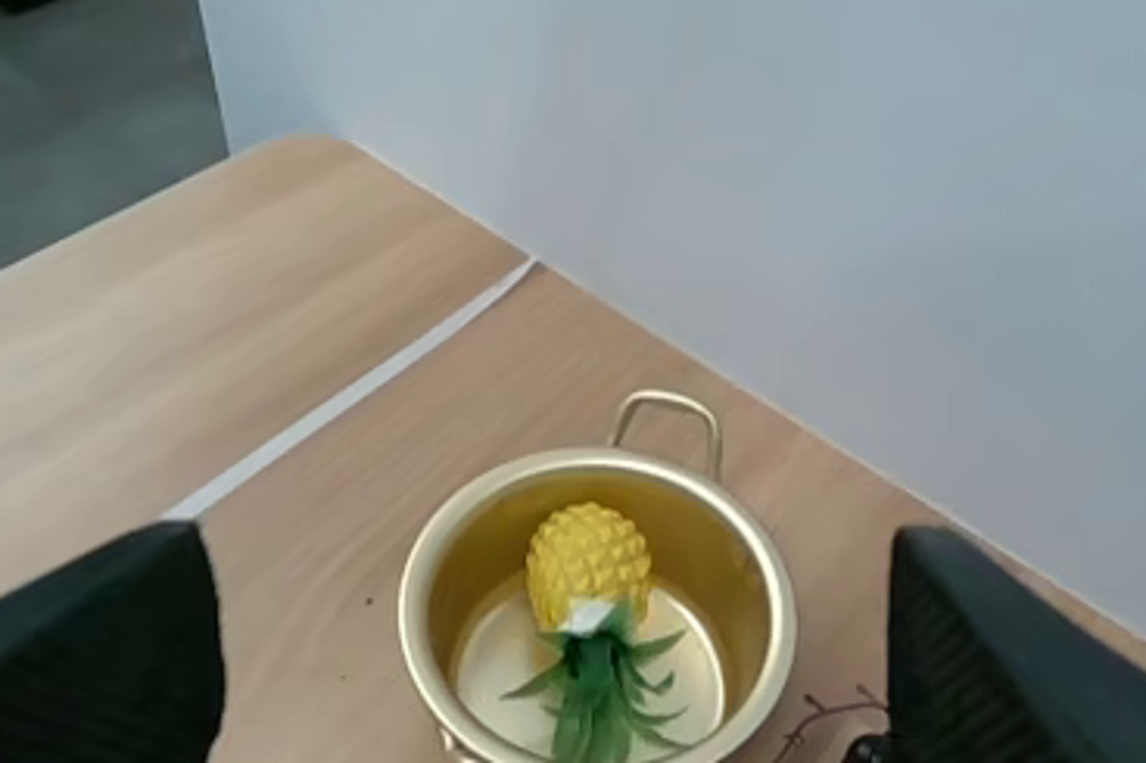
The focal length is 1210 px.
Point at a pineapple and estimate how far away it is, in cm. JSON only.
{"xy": [590, 552], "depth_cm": 53.4}
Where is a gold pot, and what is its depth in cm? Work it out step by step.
Pixel: (471, 643)
Edge pixels: (422, 696), (767, 537)
Apparent size = √((767 − 422)² + (696 − 537)²) = 380 px
True size ≈ 16.3 cm
Distance = focal length × true size / apparent size = 1210 × 16.3 / 380 = 51.9 cm
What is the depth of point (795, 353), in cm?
66.5
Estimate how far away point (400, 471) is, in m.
0.63
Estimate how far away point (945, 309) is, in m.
0.58
